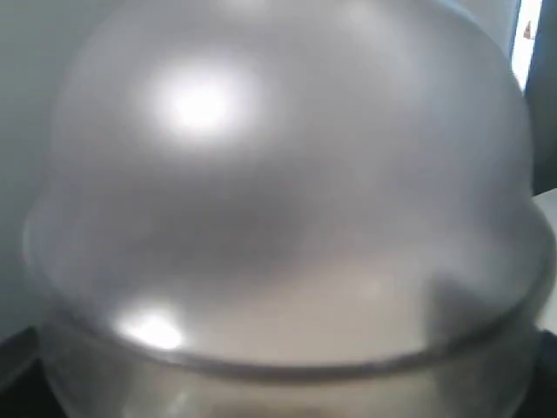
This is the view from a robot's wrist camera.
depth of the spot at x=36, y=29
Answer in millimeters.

708 mm.

